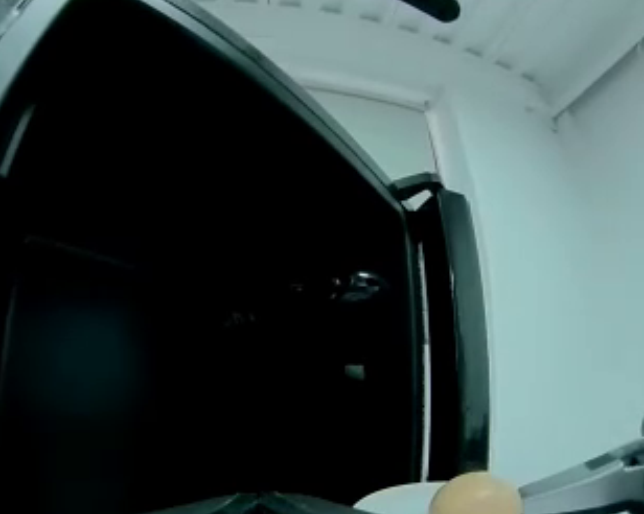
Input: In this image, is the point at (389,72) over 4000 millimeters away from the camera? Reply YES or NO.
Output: NO
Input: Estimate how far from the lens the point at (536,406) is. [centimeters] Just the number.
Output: 126.2
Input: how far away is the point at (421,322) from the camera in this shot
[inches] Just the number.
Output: 11.7
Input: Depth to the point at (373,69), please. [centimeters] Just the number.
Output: 190.5
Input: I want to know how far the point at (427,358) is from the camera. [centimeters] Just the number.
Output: 28.6
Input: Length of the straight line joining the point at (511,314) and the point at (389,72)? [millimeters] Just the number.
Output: 1527
